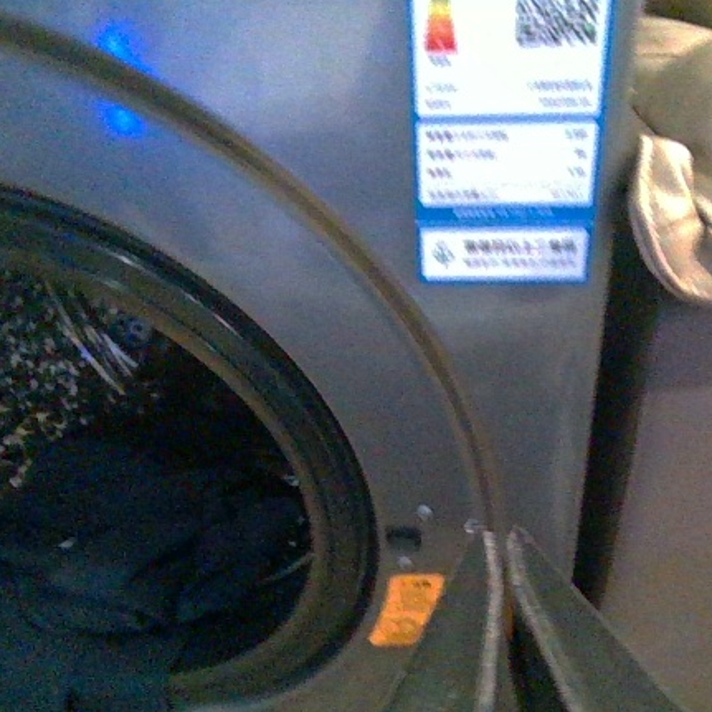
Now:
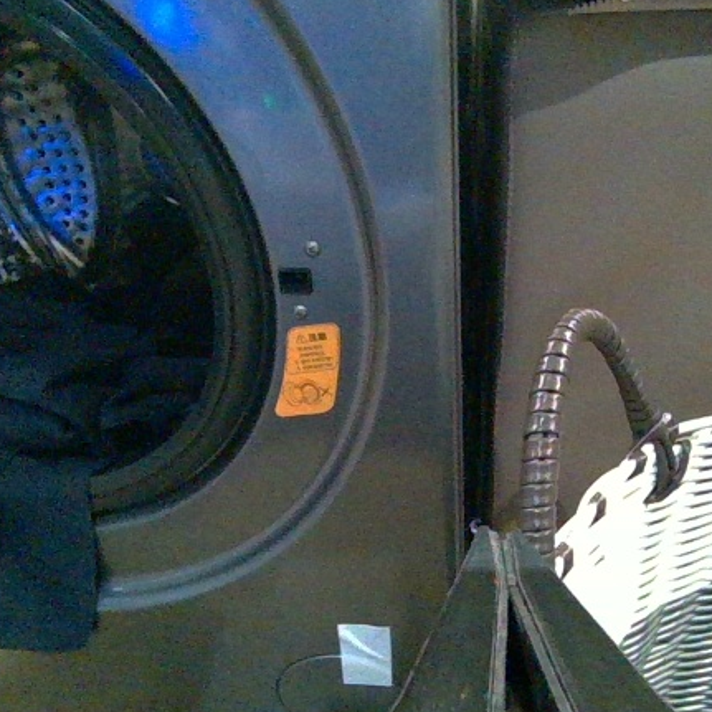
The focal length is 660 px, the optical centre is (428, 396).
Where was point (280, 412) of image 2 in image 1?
[374, 640]
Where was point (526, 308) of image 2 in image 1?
[635, 552]
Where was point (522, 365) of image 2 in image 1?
[625, 598]
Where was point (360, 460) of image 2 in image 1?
hidden
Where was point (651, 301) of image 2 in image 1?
out of view
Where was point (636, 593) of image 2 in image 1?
out of view
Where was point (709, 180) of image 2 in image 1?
out of view
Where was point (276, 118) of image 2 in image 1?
[397, 405]
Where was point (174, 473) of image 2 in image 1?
[257, 676]
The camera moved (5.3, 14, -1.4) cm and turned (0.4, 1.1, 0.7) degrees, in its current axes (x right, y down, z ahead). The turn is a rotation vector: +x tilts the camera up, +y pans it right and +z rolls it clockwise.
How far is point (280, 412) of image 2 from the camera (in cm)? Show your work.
In image 1: (374, 640)
Lens distortion: small
Corrected for the turn = (374, 640) rotated by (-0.4, -1.1, -0.7) degrees = (364, 646)
Shift in y = 646 - 412 = 234 px
Pixels from centre = 646 - 396 = 250 px
Depth = (focal length * move down - pixels from centre * move ahead) / shift = (660 * 14 - 250 * (-1.4)) / 234 = (9240 - (-350)) / 234 = 9590 / 234 = 41.0 cm
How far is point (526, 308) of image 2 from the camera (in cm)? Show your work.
In image 1: (635, 552)
Lens distortion: small
Corrected for the turn = (635, 552) rotated by (-0.4, -1.1, -0.7) degrees = (623, 553)
Shift in y = 553 - 308 = 245 px
Pixels from centre = 553 - 396 = 157 px
Depth = (focal length * move down - pixels from centre * move ahead) / shift = (660 * 14 - 157 * (-1.4)) / 245 = (9240 - (-219.8)) / 245 = 9459.8 / 245 = 38.6 cm
